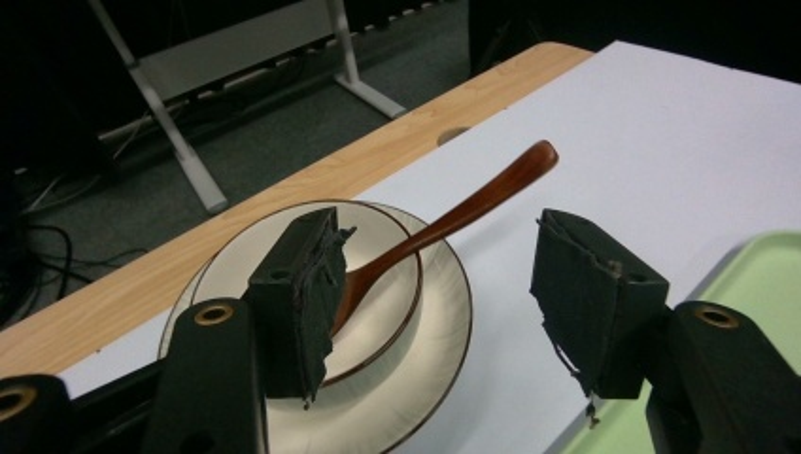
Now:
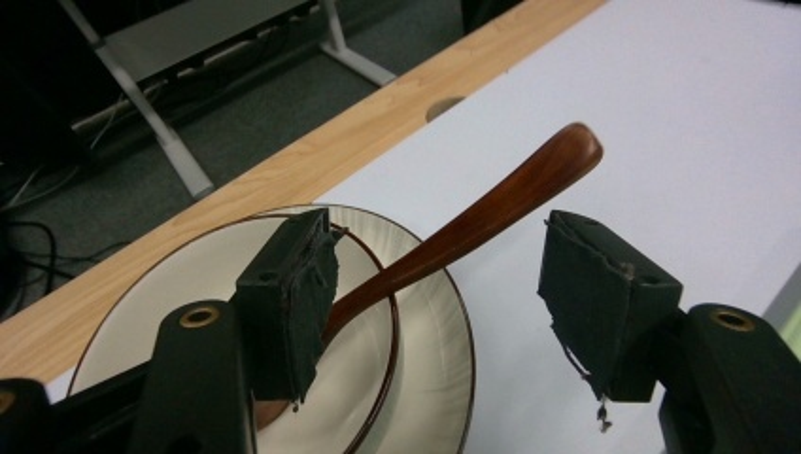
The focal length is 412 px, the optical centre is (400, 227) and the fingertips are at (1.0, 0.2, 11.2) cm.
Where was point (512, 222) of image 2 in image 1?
[502, 201]
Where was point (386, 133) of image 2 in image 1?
[403, 153]
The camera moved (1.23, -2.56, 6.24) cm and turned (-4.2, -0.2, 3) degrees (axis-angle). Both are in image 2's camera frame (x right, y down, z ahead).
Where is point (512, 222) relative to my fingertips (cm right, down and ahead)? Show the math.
In image 1: (502, 201)
Lens distortion: small
With the camera's turn undone = (502, 201) rotated by (4.2, 0.2, -3) degrees = (502, 165)
Shift in y = 165 - 222 = -57 px
Pixels from centre = 165 - 227 = -62 px
Depth = (focal length * move down - pixels from centre * move ahead) / shift = (412 * (-2.56) - (-62) * 6.24) / (-57) = (-1054.72 - (-386.88)) / (-57) = -667.84 / (-57) = 11.7 cm
Right of the camera = (x - centre x) * depth / focal length = (512 - 400) * 11.7 / 412 = 3.2 cm
Down from the camera = (y - centre y) * depth / focal length = (222 - 227) * 11.7 / 412 = -0.1 cm
From the fingertips = (right, down, depth) - fingertips = (3.2, -0.1, 11.7) - (1.0, 0.2, 11.2) = (2.2, -0.3, 0.5) cm
Would closing now pinch that exact spot? maybe
